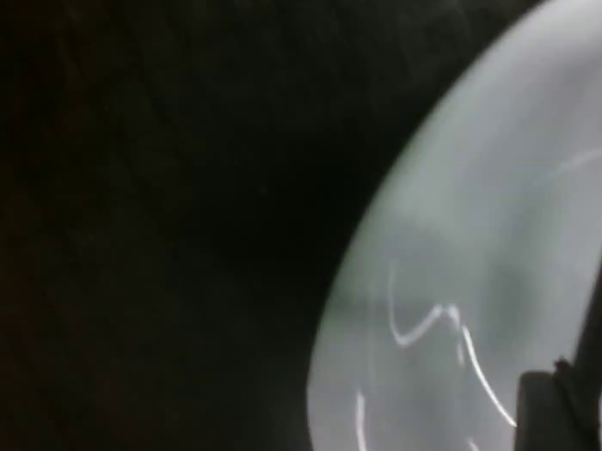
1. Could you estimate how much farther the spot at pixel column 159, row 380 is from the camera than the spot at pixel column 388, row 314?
That's about 3.3cm.
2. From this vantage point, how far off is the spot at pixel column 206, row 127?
16.7cm from the camera.
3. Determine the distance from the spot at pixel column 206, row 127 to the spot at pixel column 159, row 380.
5.8cm or so.
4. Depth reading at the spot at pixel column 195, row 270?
Close to 17.4cm.
